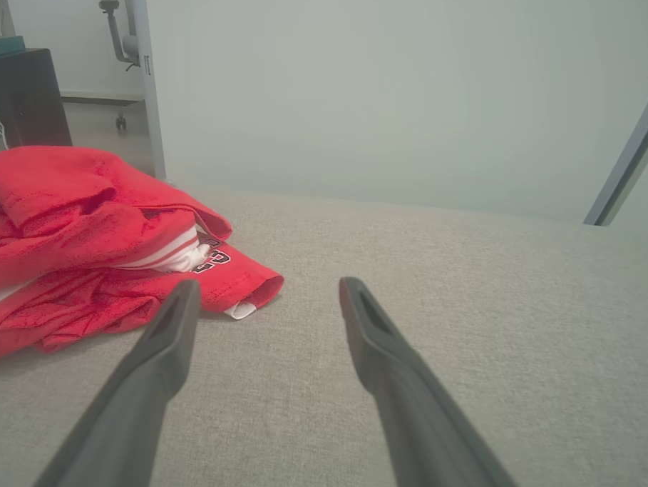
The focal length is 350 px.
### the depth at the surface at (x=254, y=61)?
Roughly 69.9 centimeters.

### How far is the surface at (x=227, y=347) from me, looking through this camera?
Roughly 24.3 centimeters.

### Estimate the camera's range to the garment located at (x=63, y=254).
Roughly 19.5 centimeters.

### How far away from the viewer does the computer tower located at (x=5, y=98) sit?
Roughly 107.3 centimeters.

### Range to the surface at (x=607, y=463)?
Roughly 21.3 centimeters.

